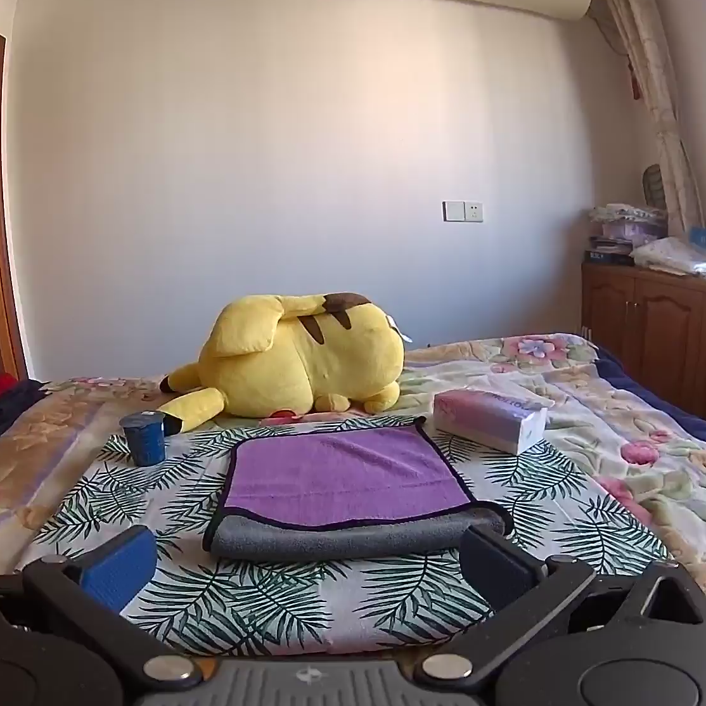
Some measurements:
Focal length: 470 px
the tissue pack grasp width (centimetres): 7.6
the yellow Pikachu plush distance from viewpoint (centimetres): 85.2
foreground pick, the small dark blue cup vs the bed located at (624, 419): small dark blue cup
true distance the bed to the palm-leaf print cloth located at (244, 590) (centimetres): 74.8
